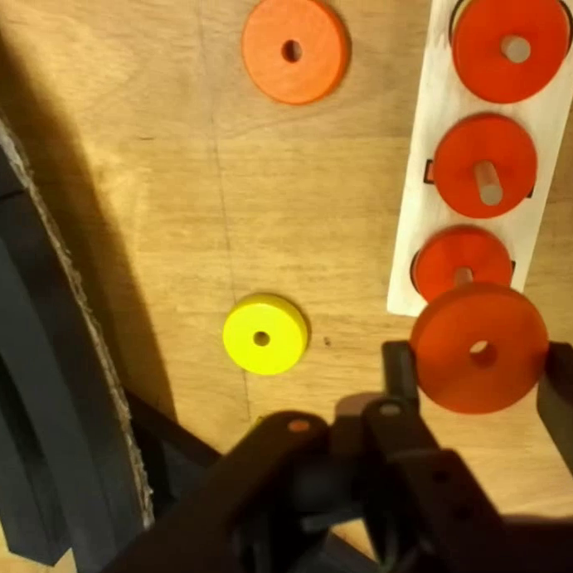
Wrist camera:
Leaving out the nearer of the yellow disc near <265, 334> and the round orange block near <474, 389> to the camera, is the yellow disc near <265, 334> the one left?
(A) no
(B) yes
B
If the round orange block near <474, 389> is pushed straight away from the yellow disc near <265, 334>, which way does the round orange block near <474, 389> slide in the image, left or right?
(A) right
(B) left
A
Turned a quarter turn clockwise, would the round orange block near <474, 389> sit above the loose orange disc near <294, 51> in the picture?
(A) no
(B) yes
A
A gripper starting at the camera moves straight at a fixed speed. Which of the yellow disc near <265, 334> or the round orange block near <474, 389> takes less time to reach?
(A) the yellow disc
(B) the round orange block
B
